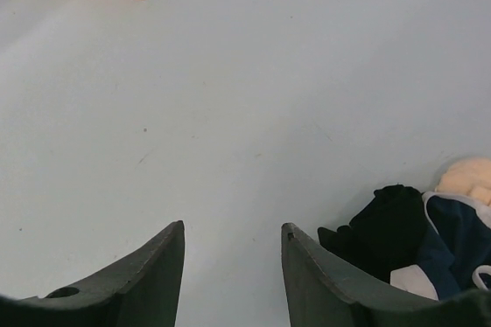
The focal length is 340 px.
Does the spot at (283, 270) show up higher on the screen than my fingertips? No
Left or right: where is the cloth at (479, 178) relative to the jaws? Right
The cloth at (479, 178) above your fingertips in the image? Yes
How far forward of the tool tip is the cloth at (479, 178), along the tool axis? 12.5 cm
